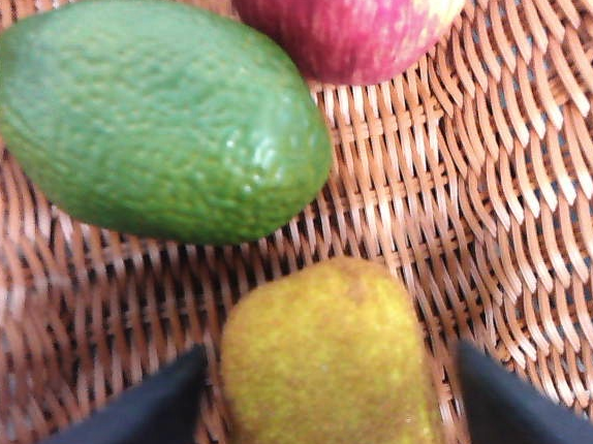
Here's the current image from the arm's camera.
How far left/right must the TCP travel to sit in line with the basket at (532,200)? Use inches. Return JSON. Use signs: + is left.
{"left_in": -2}

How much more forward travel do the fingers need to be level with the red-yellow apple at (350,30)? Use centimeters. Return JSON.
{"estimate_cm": 2}

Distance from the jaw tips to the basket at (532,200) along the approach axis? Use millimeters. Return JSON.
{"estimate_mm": 31}

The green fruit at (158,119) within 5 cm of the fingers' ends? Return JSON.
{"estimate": false}

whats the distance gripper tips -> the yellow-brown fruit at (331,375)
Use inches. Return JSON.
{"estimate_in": 1}

